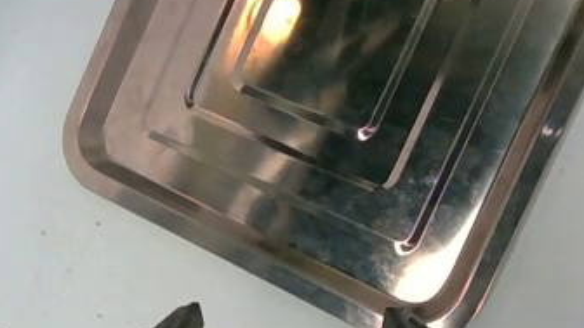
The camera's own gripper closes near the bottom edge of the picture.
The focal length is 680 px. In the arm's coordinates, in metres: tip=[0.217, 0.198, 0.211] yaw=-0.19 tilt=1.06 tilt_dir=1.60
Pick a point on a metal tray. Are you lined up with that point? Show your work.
Metal tray: at (351, 42)
Where the gripper would land, going straight down: (435, 325)
Offset right in the image ~ -0.037 m
Offset up in the image ~ 0.146 m
Image right, in the arm's axes = (cos(yaw), sin(yaw)) = (cos(-0.19), sin(-0.19)) = (0.982, -0.189)
Image up, in the arm's axes = (-sin(yaw), cos(yaw)) = (0.189, 0.982)
Move = offset right * image right + offset up * image up = -0.037 * (0.982, -0.189) + 0.146 * (0.189, 0.982) = (-0.009, 0.150) m
Target = tip + move = (0.217, 0.198) + (-0.009, 0.150) = (0.208, 0.348) m
Length of the move = sqrt((-0.009)**2 + 0.150**2) = 0.150 m
Lined up (within 0.02 m)? 0.150 >= 0.02, so no
